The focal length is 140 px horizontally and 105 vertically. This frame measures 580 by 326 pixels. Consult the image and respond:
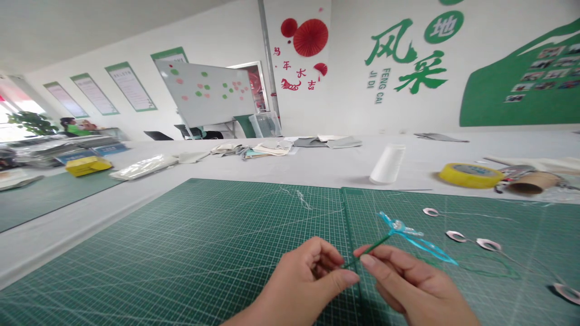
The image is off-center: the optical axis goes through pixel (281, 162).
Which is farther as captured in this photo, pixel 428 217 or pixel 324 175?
pixel 324 175

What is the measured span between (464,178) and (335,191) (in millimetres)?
385

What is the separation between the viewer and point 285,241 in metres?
0.294

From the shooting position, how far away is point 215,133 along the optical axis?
169.83 inches

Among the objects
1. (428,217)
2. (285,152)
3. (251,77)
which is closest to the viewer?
(428,217)

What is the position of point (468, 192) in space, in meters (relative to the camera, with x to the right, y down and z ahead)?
(0.535, 0.113, 0.402)

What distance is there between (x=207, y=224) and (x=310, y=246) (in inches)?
11.89

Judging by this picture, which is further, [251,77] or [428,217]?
[251,77]

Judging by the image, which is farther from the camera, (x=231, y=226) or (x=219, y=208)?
(x=219, y=208)

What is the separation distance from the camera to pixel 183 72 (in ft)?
5.666

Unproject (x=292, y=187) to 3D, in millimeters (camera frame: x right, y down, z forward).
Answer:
(34, 112, 478)

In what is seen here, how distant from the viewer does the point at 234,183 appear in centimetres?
55.3

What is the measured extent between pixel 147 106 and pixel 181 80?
5.369 m

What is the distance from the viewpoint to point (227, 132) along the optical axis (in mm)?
3945

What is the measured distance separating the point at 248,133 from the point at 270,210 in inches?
91.34

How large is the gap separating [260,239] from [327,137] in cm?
84.1

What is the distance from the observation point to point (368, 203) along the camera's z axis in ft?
1.235

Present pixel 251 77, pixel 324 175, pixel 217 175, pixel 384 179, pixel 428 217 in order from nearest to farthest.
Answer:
pixel 428 217 → pixel 384 179 → pixel 324 175 → pixel 217 175 → pixel 251 77

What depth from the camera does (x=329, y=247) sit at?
18.7 centimetres

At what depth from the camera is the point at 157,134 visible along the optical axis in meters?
2.222

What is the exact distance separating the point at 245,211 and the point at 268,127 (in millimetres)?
2619

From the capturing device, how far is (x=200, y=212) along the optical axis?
16.26 inches

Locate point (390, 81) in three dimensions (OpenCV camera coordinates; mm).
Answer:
(1769, -1737, 2285)
